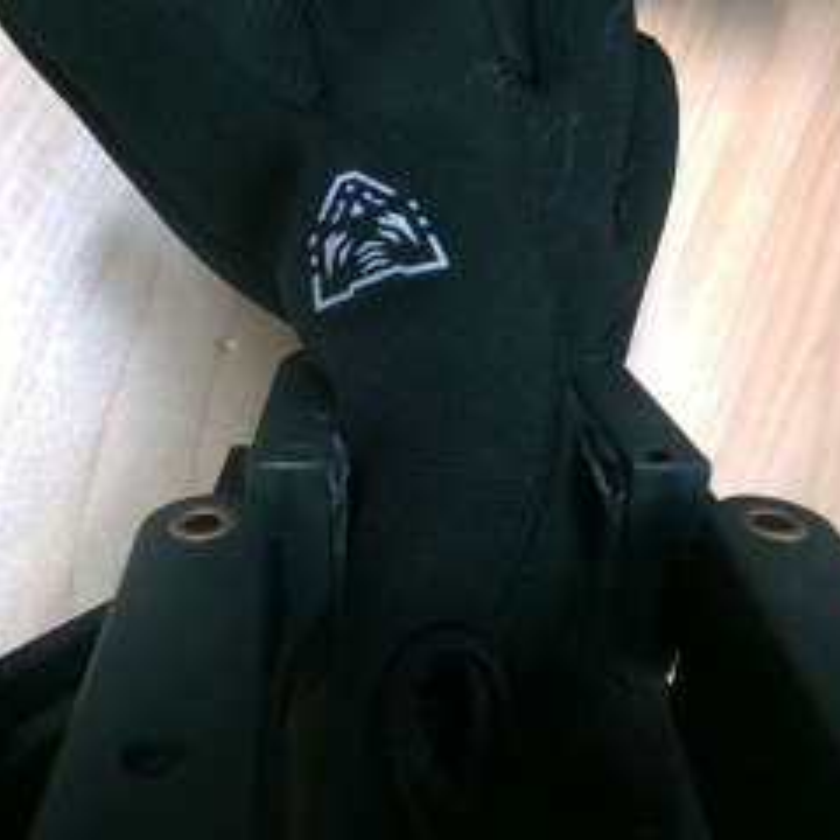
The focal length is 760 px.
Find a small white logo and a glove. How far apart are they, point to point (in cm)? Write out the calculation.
Small white logo: pixel (372, 243), depth: about 9.1 cm
Glove: pixel (397, 155), depth: about 9.3 cm
Offset in the image plane: about 1.2 cm
Depth offset = 9.3 - 9.1 = 0.2 cm
Distance = sqrt(offset in the image plane^2 + depth offset^2) = sqrt(1.2^2 + 0.2^2) = 1.2 cm
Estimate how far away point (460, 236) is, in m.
0.09
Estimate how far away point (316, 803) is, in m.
0.08
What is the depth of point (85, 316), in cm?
13.7
